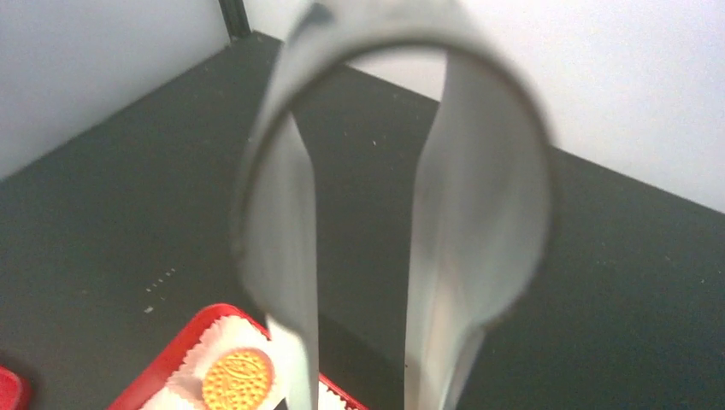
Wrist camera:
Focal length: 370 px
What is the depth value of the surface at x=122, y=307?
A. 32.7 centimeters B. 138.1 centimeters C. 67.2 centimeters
A

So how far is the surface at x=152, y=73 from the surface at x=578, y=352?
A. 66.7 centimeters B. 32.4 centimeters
A

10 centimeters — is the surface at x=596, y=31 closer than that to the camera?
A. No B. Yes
A

